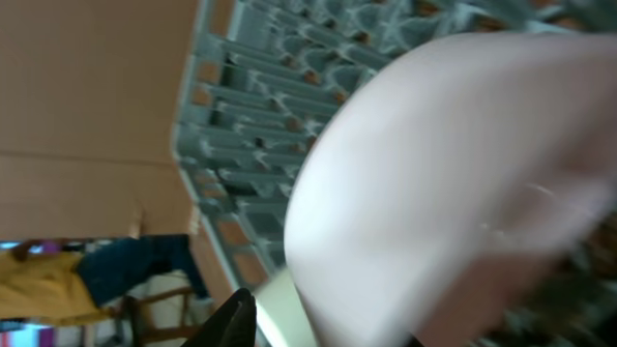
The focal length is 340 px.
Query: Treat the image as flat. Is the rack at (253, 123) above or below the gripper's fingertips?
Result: above
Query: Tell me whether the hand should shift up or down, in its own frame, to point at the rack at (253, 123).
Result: down
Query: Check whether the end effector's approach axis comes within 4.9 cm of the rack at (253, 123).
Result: no
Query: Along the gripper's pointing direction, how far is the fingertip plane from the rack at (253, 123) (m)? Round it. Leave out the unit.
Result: 0.36
